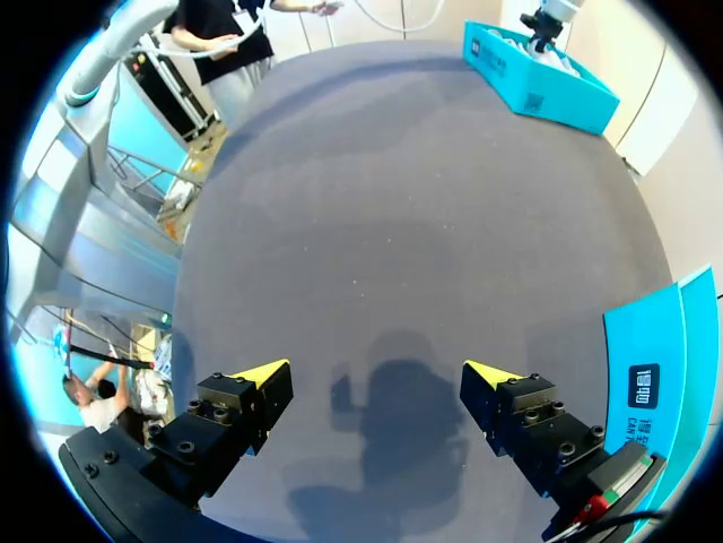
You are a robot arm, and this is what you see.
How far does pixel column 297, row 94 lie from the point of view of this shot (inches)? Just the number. 16.9
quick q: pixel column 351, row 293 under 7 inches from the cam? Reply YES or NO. NO
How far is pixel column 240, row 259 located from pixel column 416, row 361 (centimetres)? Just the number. 26.4
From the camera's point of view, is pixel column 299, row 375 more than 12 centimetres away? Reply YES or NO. YES
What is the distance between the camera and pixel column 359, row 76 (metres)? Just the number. 0.429
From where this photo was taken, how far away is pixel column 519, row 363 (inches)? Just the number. 8.5
